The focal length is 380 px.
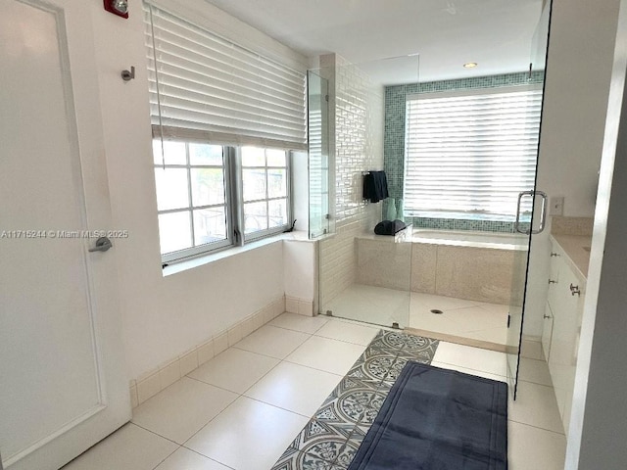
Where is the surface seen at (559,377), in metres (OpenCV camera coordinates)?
(1.16, 0.67, 1.78)

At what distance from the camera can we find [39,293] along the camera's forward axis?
4.90 ft

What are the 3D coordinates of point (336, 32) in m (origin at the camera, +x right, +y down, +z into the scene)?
(0.17, -1.49, 2.76)

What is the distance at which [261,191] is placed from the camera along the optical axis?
123 inches

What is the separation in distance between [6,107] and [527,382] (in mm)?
2903

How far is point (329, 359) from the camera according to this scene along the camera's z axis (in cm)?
253

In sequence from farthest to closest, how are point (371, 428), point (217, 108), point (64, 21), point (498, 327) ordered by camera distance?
point (498, 327) > point (217, 108) > point (371, 428) > point (64, 21)

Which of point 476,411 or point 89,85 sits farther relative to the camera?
point 476,411

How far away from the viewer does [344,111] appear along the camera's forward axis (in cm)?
335

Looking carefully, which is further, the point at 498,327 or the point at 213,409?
the point at 498,327

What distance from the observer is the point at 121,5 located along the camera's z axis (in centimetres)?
175

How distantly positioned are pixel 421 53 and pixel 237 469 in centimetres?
335

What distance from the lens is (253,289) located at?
2.94m

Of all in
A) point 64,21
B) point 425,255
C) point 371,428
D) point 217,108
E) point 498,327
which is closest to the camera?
point 64,21

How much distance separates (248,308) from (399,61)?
2331 mm

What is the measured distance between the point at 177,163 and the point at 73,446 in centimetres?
156

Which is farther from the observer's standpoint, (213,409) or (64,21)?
(213,409)

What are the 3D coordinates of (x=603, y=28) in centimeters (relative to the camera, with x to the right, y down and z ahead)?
(167, -119, 217)

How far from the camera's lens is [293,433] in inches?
71.9

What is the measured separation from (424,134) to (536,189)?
227 cm

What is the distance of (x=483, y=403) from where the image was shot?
79.7 inches

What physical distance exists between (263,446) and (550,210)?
7.23 ft

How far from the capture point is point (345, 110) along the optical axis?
11.0ft
